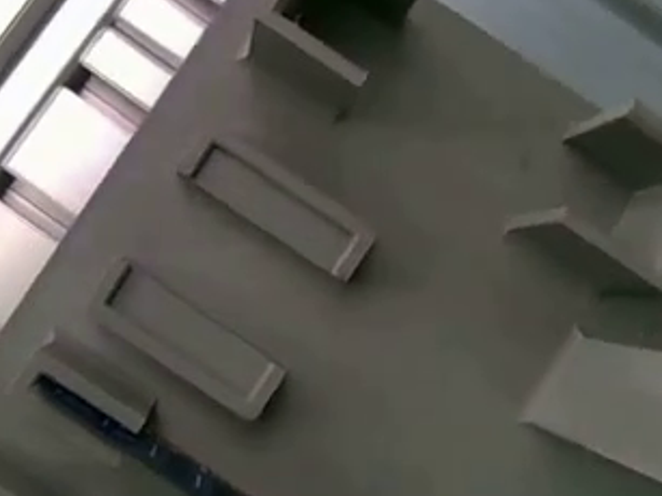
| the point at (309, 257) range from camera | 0.244 m |
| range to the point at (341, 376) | 0.253 m |
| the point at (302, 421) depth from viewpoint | 0.252 m |
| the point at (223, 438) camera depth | 0.248 m |
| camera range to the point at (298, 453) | 0.251 m |
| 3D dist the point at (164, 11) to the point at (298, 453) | 0.138 m |
